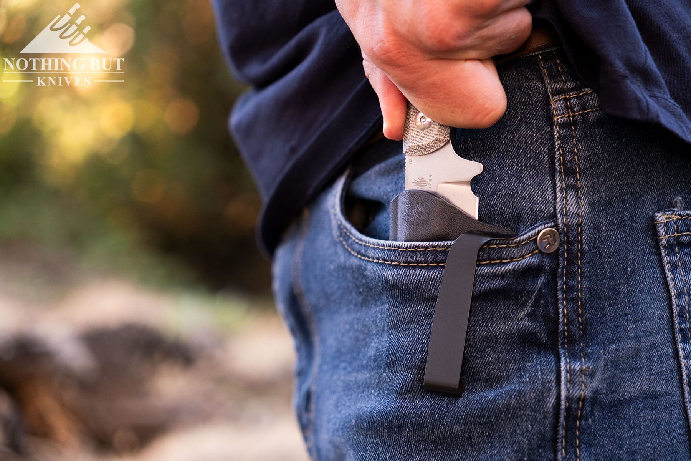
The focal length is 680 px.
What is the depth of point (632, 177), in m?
0.30
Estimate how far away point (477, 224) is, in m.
0.30
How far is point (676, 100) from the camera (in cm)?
30.4
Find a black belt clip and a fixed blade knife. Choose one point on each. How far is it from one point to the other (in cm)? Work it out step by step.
Black belt clip: pixel (455, 276), depth ≈ 29.7 cm
Fixed blade knife: pixel (437, 162), depth ≈ 30.8 cm
Difference in the image plane ≈ 5.2 cm
Depth difference = 30.8 − 29.7 = 1.1 cm
Distance = √(difference in the image plane² + depth difference²) = √(5.2² + 1.1²) = 5.3 cm
